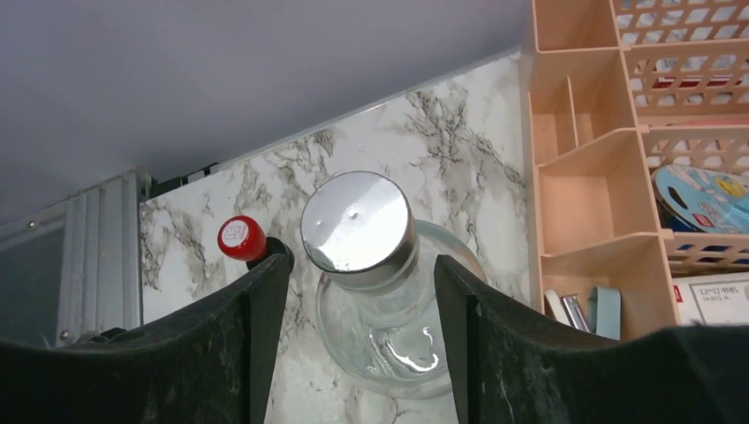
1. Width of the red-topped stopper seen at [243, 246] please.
3.7 centimetres
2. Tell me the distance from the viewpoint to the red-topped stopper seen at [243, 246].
30.1 centimetres
